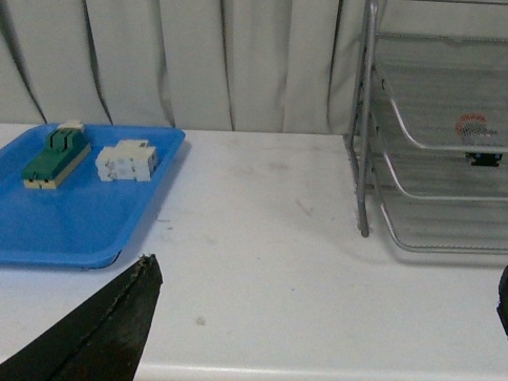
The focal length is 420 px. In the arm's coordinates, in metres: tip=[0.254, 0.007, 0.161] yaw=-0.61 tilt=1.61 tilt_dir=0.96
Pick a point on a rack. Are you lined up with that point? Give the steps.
Rack: at (369, 104)
Where the gripper would land if lowered vertically: below the image
Offset right in the image ≈ 0.101 m
Offset up in the image ≈ 0.422 m
Image right, in the arm's axes = (cos(yaw), sin(yaw)) = (cos(-0.61), sin(-0.61)) = (0.820, -0.573)
Image up, in the arm's axes = (-sin(yaw), cos(yaw)) = (0.573, 0.820)
Move = offset right · image right + offset up · image up = 0.101 · (0.820, -0.573) + 0.422 · (0.573, 0.820) = (0.325, 0.288) m
Target = tip + move = (0.254, 0.007) + (0.325, 0.288) = (0.579, 0.295) m
Length of the move = √(0.325² + 0.288²) = 0.434 m
Lined up (within 0.02 m)? 0.434 ≥ 0.02, so no
